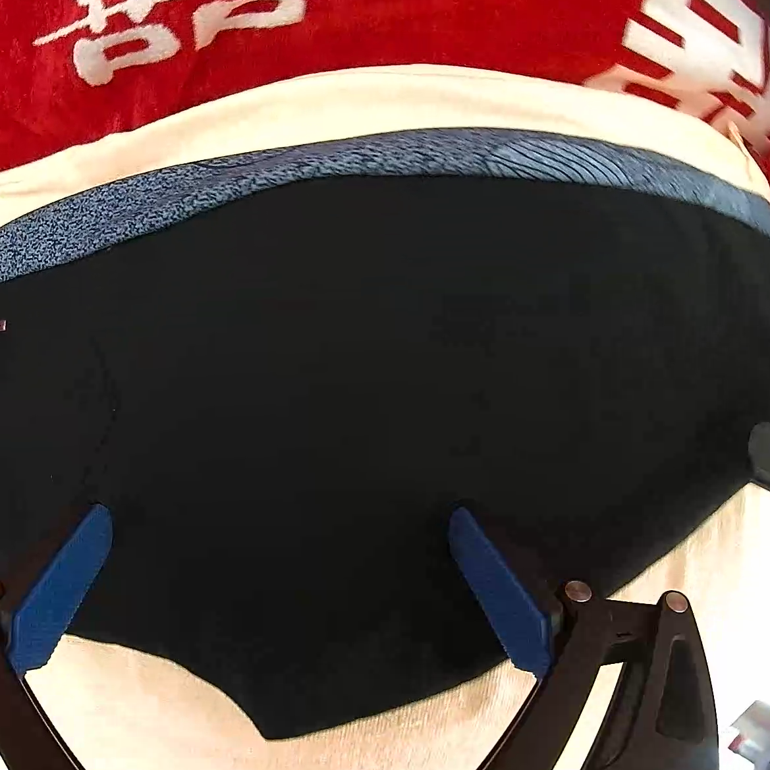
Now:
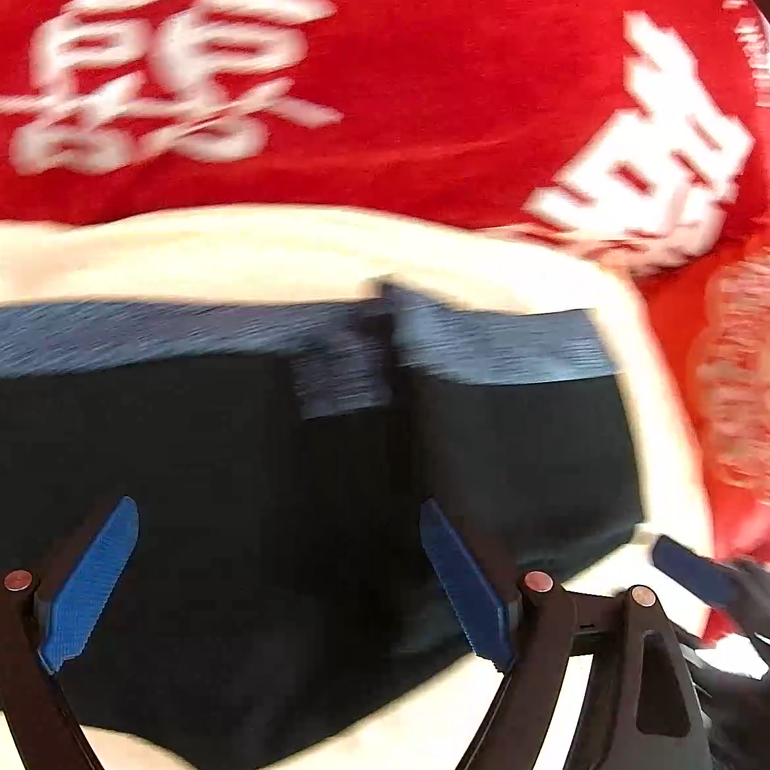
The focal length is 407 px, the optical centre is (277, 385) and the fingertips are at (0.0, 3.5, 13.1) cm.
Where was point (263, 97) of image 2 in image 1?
out of view
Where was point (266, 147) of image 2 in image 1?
[315, 6]
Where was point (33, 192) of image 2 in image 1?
[100, 105]
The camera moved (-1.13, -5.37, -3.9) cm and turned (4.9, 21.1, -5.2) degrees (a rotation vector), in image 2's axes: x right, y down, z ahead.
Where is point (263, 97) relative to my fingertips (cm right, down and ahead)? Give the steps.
In image 1: out of view, so can't triangulate
Estimated depth ≈ 17.0 cm
Right of the camera ≈ -0.7 cm
Down from the camera ≈ -14.7 cm
From the fingertips = (right, down, depth) − fingertips = (-0.7, -14.7, 17.0) − (0.0, 3.5, 13.1) = (-0.7, -18.2, 3.9) cm
If I closed now, would that point be between the fingertips? no
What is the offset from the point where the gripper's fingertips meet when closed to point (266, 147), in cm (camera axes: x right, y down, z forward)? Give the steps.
In image 1: (315, 6)
Lens distortion: too large to triangulate
Estimated depth ≈ 20.0 cm
Right of the camera ≈ -0.6 cm
Down from the camera ≈ -13.3 cm
From the fingertips = (right, down, depth) − fingertips = (-0.6, -13.3, 20.0) − (0.0, 3.5, 13.1) = (-0.6, -16.8, 6.9) cm
If I closed now, would that point be between the fingertips? no
